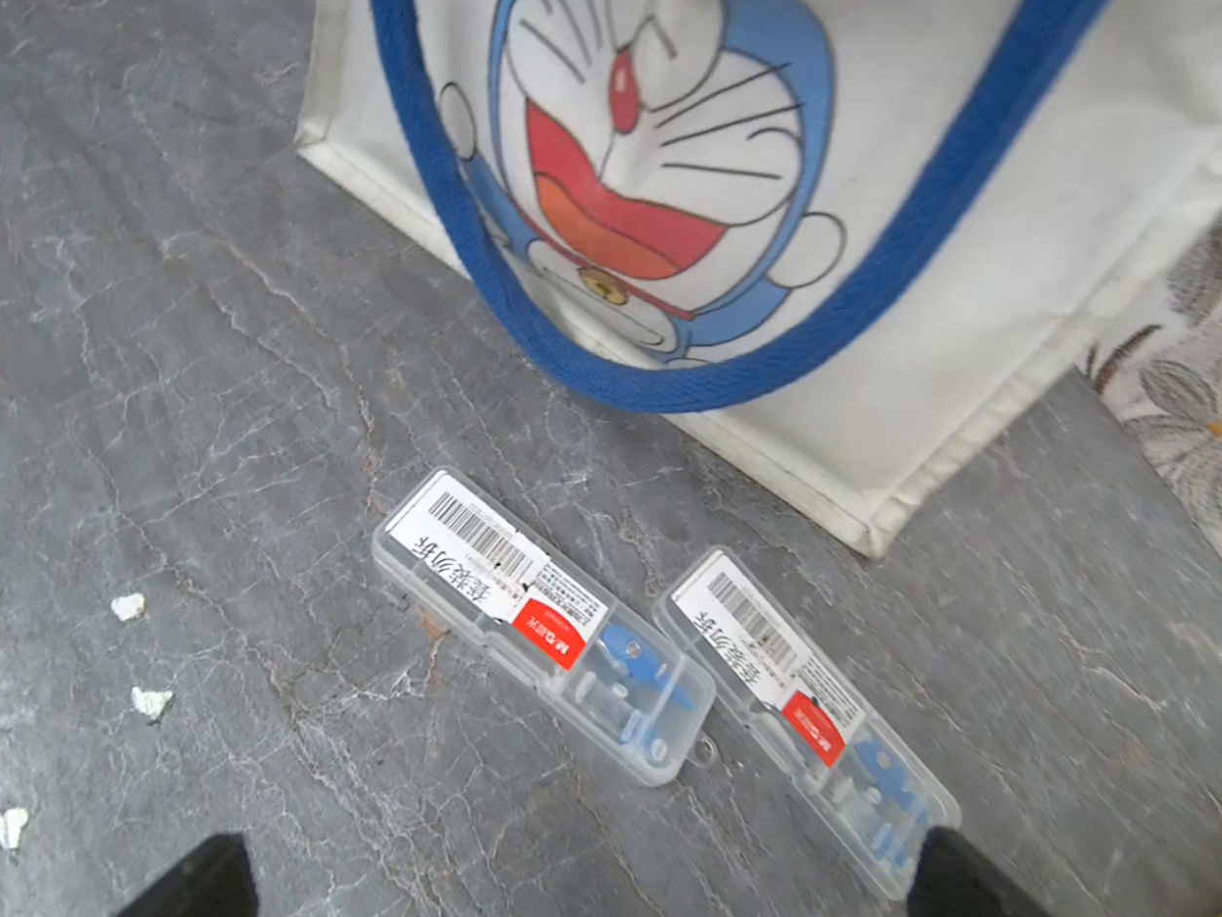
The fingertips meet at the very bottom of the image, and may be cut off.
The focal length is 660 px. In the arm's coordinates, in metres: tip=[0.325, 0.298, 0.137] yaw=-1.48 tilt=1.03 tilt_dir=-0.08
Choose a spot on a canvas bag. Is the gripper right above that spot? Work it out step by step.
Canvas bag: at (774, 153)
Going straight down, the gripper lands at: (457, 906)
Gap right in the picture ~ 0.043 m
Gap up in the picture ~ 0.146 m
Picture right, in the arm's axes = (cos(yaw), sin(yaw)) = (cos(-1.48), sin(-1.48)) = (0.091, -0.996)
Picture up, in the arm's axes = (-sin(yaw), cos(yaw)) = (0.996, 0.091)
Move = gap right * picture right + gap up * picture up = 0.043 * (0.091, -0.996) + 0.146 * (0.996, 0.091) = (0.149, -0.030) m
Goal = tip + move = (0.325, 0.298) + (0.149, -0.030) = (0.474, 0.268) m
Length of the move = sqrt(0.149**2 + (-0.030)**2) = 0.152 m
Lined up (within 0.02 m)? 0.152 >= 0.02, so no
